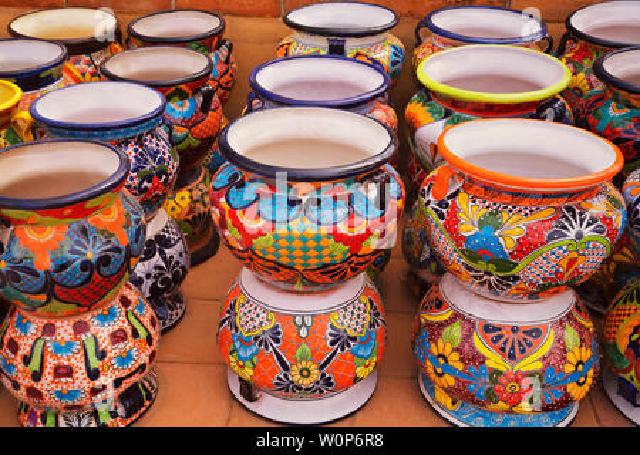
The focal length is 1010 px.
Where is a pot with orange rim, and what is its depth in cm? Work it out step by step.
Pixel: (522, 206)
Edge pixels: (420, 209), (623, 202)
Size in the image = √((623 - 420)² + (209 - 202)²) = 203 px
True size ≈ 36.7 cm
Distance = focal length · true size / size in the image = 1010 · 36.7 / 203 = 182.6 cm
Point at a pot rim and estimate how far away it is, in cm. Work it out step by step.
Pixel: (531, 181)
Edge pixels: (438, 151), (619, 171)
Size in the image = √((619 - 438)² + (171 - 151)²) = 182 px
True size ≈ 31.5 cm
Distance = focal length · true size / size in the image = 1010 · 31.5 / 182 = 174.8 cm
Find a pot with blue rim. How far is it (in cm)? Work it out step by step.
Pixel: (307, 195)
Edge pixels: (212, 182), (403, 206)
Size in the image = √((403 - 212)² + (206 - 182)²) = 193 px
True size ≈ 34.7 cm
Distance = focal length · true size / size in the image = 1010 · 34.7 / 193 = 181.6 cm
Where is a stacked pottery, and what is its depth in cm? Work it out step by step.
Pixel: (305, 258)
Edge pixels: (299, 423), (310, 107)
Size in the image = √((310 - 299)² + (423 - 107)²) = 316 px
True size ≈ 61.1 cm
Distance = focal length · true size / size in the image = 1010 · 61.1 / 316 = 195.3 cm
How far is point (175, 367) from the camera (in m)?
2.188
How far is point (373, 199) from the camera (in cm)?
182.5
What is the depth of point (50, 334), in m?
1.884
